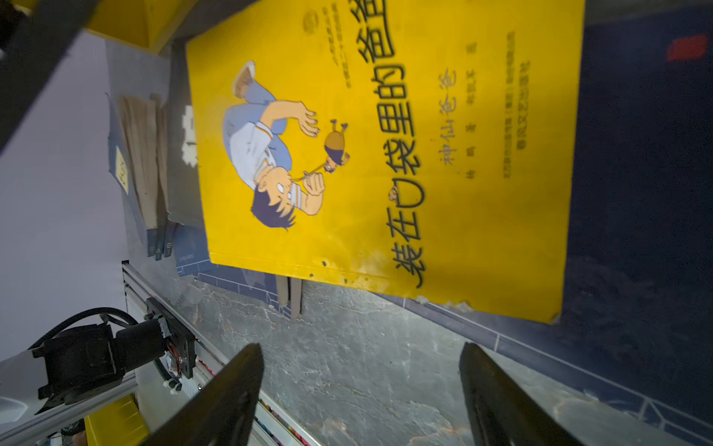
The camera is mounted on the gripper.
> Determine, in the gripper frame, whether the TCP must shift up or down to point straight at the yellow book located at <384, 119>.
up
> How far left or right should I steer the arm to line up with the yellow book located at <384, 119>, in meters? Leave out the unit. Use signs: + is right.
+0.013
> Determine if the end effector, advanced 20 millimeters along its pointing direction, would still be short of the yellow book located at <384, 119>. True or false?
True
